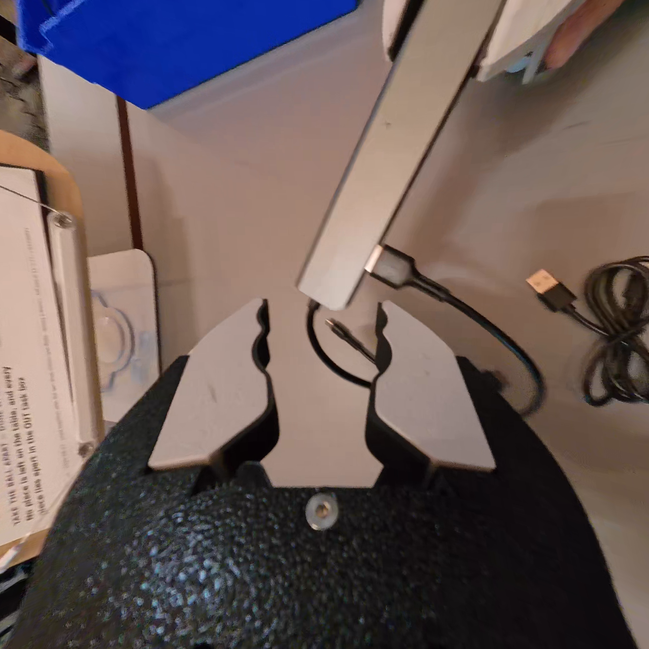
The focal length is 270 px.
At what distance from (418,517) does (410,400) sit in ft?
0.10

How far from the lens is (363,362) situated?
0.786 ft

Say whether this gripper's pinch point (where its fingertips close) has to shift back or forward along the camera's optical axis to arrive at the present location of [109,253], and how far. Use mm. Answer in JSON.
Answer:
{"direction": "forward", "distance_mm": 224}

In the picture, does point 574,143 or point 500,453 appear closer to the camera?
point 500,453

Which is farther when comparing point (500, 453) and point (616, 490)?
point (616, 490)

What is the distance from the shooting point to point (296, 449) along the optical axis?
26.9 cm

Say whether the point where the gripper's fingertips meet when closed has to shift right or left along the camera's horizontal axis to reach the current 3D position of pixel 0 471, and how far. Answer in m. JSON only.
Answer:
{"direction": "left", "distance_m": 0.237}

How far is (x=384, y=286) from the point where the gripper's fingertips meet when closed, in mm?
103

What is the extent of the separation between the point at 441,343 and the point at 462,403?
0.086ft

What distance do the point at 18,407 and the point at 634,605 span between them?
45.0 cm

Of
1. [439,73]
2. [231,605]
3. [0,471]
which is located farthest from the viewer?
[0,471]

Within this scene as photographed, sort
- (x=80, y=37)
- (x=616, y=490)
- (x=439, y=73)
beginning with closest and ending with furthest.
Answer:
(x=439, y=73), (x=616, y=490), (x=80, y=37)

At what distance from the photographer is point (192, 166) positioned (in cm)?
30.4

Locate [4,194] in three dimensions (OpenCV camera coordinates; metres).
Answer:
(-0.251, -0.102, 0.214)

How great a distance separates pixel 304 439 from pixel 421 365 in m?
0.21

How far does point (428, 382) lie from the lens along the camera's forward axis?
0.08 metres

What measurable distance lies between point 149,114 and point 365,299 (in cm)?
34.7

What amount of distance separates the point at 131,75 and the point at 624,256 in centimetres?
44.9

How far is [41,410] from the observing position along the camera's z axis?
0.702 feet

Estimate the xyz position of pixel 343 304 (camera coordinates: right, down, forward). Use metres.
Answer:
(0.008, -0.009, 0.121)

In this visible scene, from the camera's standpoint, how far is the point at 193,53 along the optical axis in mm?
256

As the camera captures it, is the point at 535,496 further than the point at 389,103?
No

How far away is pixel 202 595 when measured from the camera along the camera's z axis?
4.0cm

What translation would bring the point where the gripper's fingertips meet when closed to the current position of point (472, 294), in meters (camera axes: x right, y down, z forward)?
(0.112, -0.012, 0.062)

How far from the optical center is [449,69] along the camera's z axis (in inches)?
3.74

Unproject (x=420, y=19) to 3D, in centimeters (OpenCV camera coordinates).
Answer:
(3.4, -10.7, 9.5)

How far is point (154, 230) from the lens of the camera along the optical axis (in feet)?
1.09
